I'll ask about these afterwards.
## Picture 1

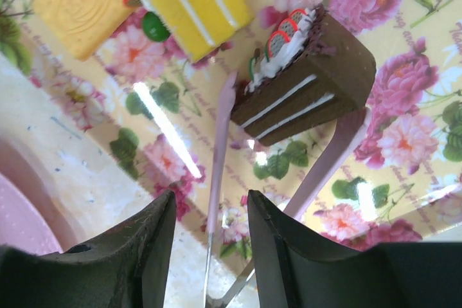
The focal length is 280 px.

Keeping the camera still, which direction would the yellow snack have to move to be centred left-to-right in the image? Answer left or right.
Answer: Right
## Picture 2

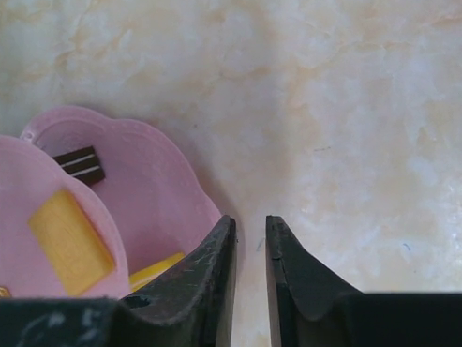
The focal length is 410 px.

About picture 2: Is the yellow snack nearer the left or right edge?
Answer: Left
